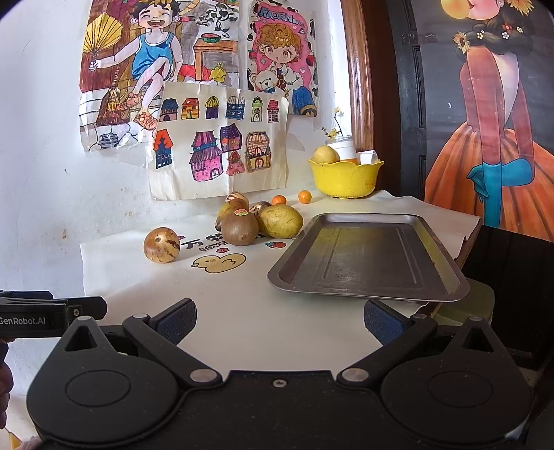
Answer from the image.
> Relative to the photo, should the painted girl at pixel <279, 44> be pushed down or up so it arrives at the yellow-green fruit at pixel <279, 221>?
Down
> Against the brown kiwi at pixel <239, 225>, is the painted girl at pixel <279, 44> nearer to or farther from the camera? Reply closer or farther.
Farther
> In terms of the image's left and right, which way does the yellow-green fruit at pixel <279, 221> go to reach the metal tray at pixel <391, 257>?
Right
